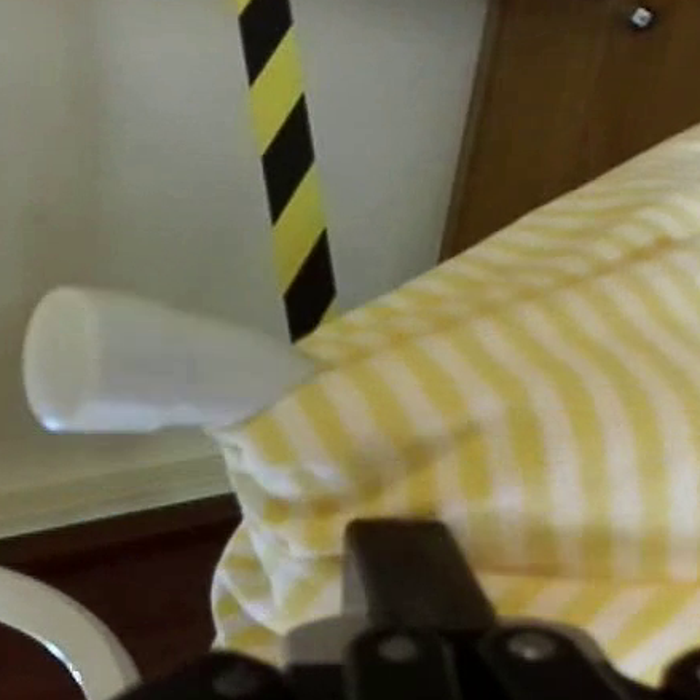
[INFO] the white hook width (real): 16 millimeters.
